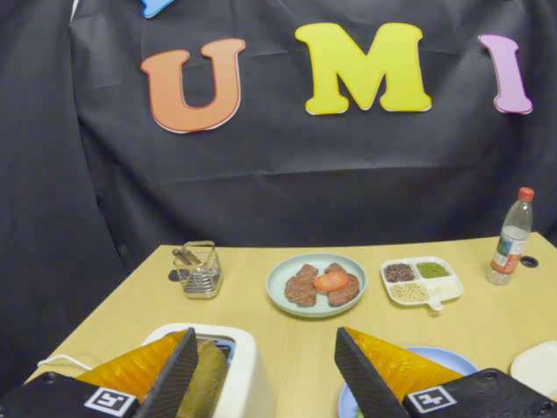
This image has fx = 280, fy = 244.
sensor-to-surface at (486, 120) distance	64cm
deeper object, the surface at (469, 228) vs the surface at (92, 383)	The surface at (469, 228)
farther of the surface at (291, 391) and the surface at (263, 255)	The surface at (263, 255)
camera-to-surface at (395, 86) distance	67cm
